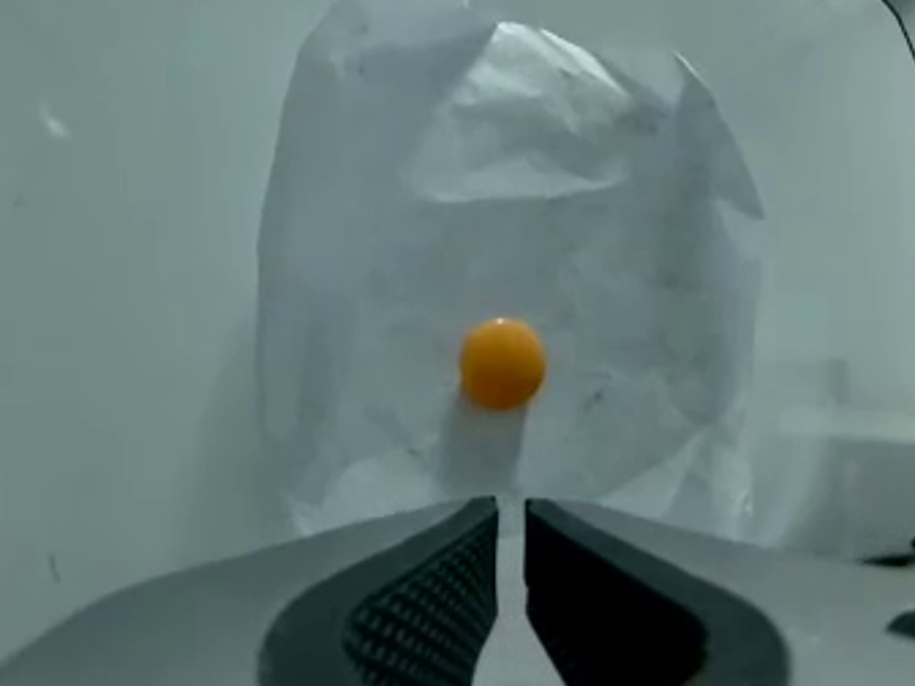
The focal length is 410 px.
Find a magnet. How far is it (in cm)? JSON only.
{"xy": [502, 366], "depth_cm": 13.2}
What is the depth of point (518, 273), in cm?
14.3
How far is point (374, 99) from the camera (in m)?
0.123
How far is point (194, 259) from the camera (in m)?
0.106
